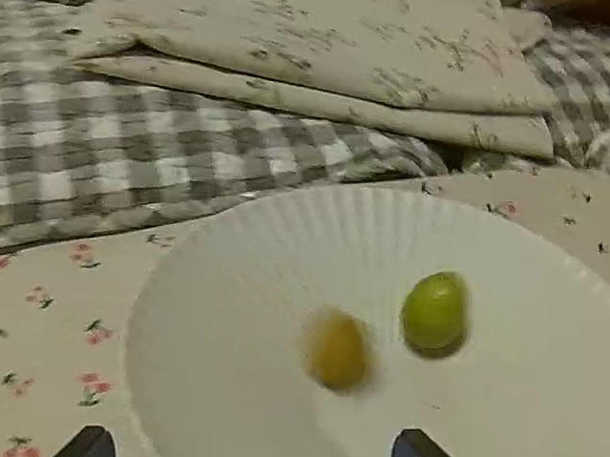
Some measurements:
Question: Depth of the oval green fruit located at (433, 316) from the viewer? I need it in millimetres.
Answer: That's 292 millimetres.

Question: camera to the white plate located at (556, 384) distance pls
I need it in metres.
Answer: The depth is 0.276 metres.

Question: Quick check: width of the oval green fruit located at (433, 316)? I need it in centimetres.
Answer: It's about 2.8 centimetres across.

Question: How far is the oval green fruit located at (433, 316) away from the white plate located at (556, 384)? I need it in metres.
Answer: Around 0.060 metres, point to point.

